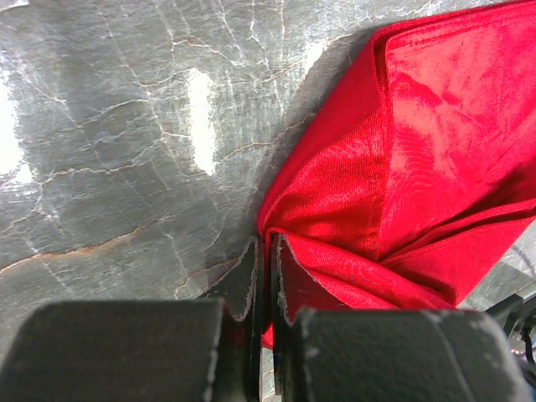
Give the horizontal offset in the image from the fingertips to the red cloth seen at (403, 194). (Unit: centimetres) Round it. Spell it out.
Eight centimetres right.

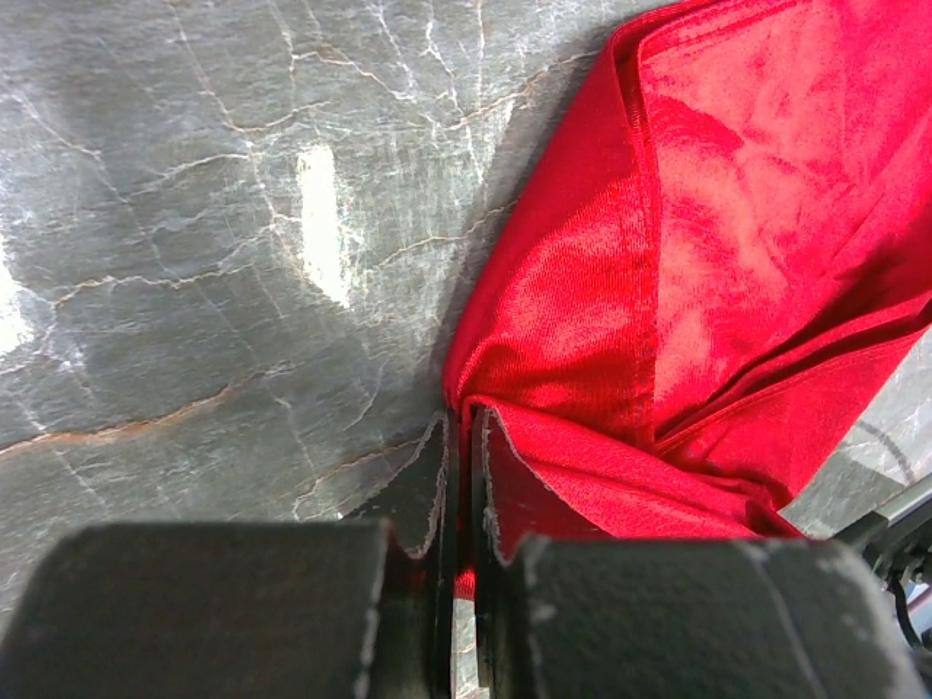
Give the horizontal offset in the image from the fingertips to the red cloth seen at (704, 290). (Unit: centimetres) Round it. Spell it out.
Eight centimetres right.

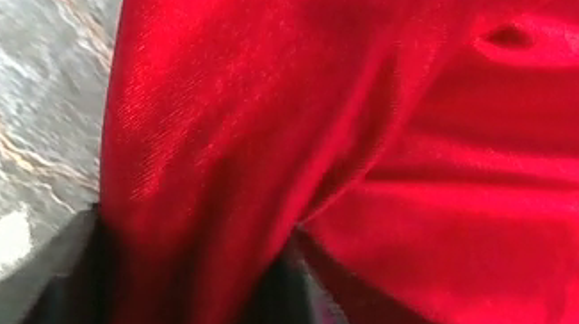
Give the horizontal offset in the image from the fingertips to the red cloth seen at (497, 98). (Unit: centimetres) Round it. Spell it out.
Seven centimetres right.

